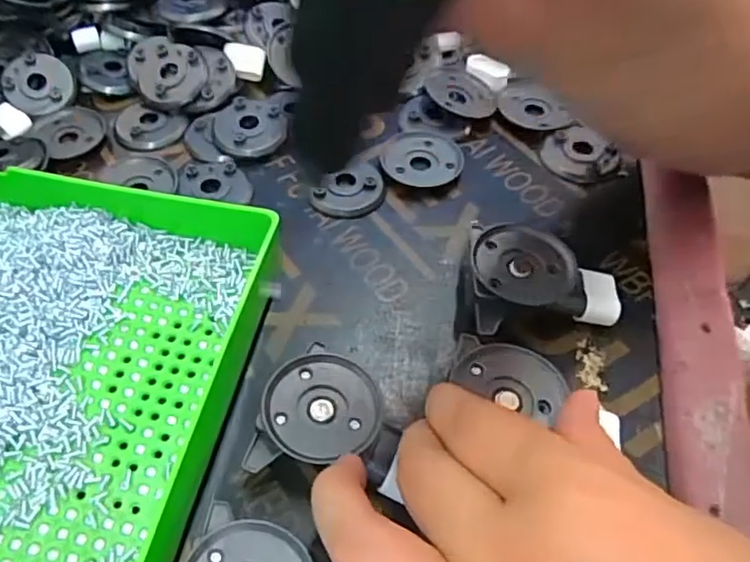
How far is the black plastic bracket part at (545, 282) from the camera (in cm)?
26.0
